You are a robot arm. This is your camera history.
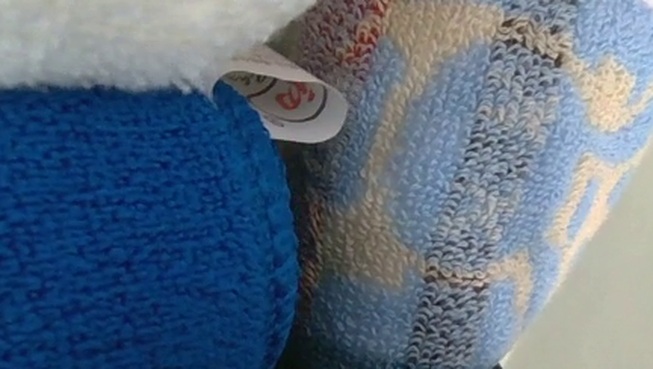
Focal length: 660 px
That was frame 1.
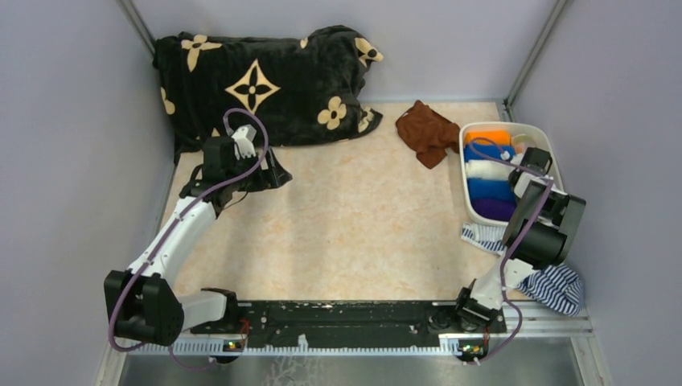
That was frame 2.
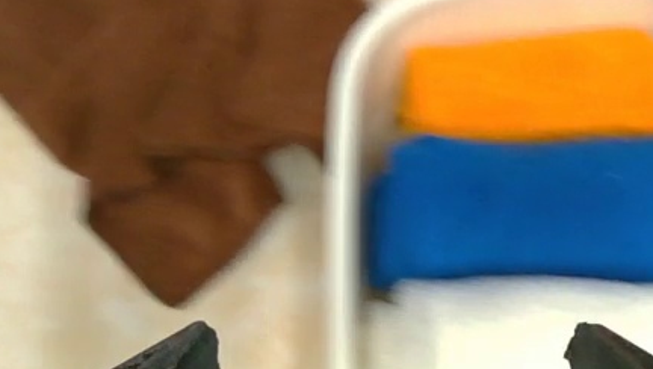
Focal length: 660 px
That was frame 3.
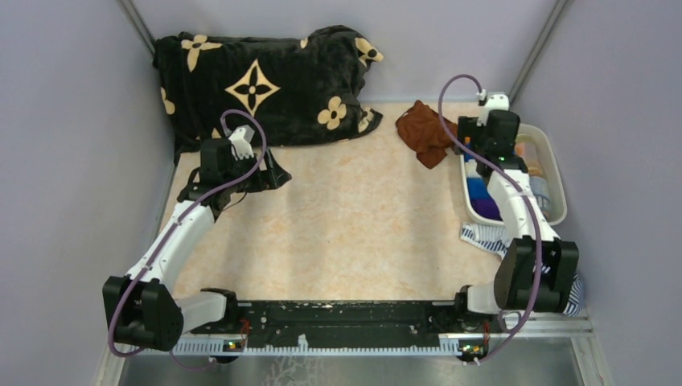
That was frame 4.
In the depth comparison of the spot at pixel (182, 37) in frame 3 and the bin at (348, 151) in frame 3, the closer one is the bin at (348, 151) in frame 3.
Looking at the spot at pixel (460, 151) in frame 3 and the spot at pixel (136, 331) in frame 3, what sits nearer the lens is the spot at pixel (460, 151) in frame 3.
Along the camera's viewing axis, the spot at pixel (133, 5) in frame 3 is 334 mm out.
